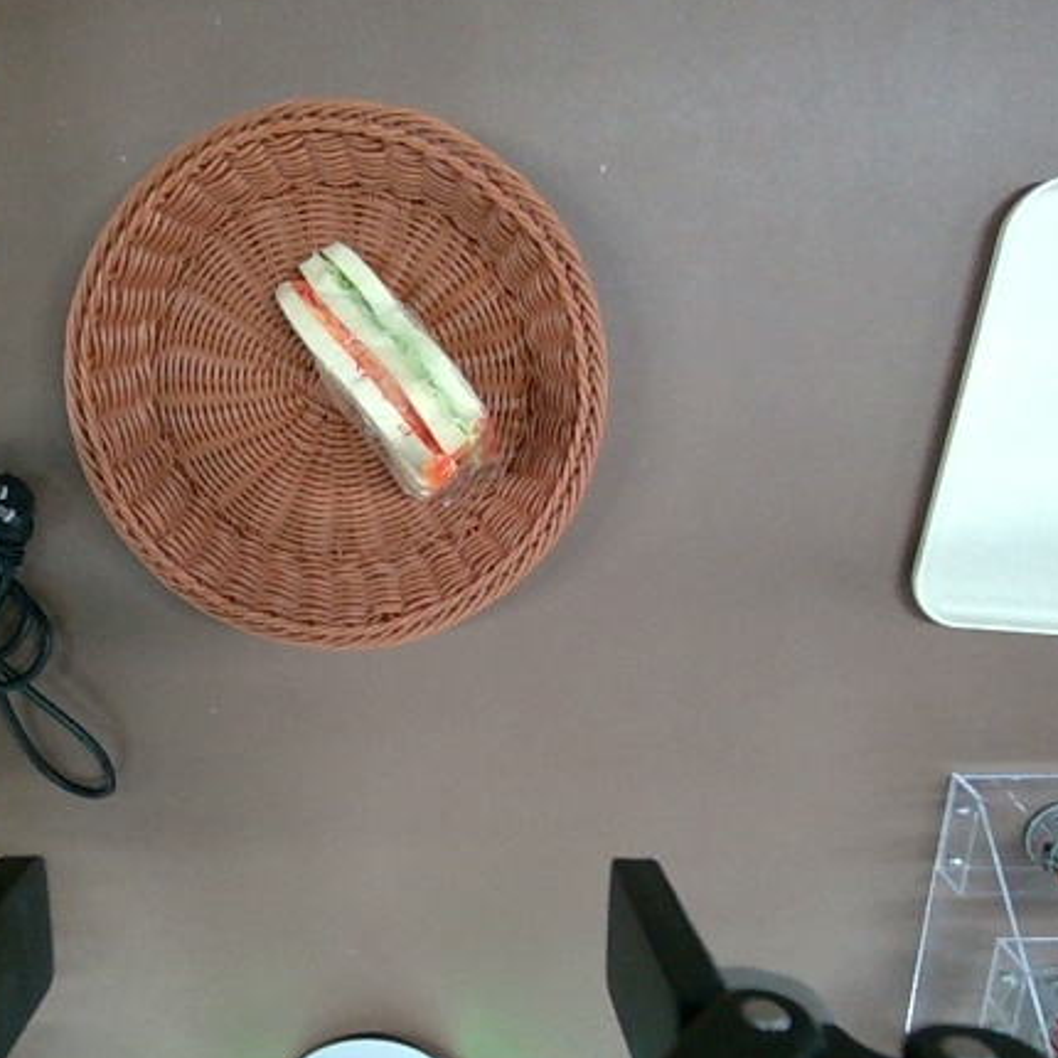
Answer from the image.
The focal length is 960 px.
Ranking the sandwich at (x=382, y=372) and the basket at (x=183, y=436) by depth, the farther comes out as the basket.
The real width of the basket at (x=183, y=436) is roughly 11.4 inches.
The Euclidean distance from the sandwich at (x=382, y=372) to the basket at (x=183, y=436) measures 6.1 inches.
